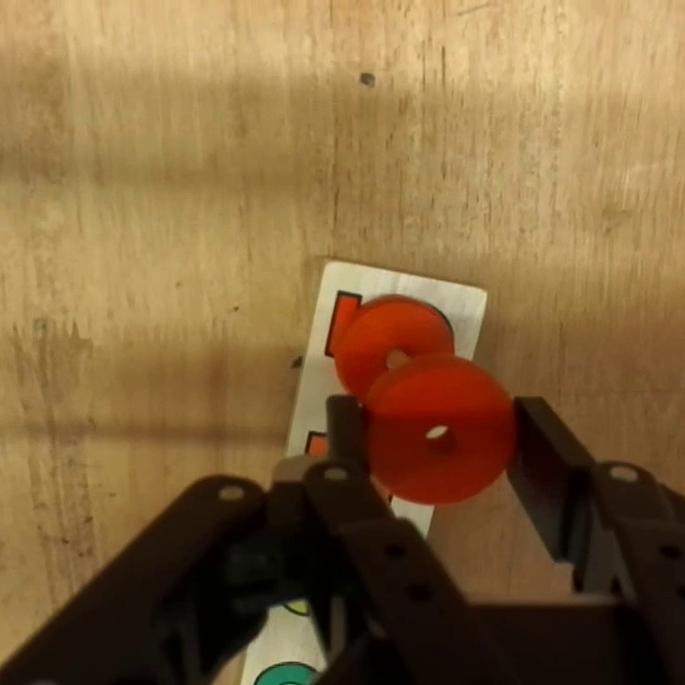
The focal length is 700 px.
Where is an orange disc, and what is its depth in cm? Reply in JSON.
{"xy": [442, 431], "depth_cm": 16.2}
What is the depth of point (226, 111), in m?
0.214
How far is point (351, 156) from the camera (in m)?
0.220
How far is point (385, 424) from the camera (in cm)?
16.0
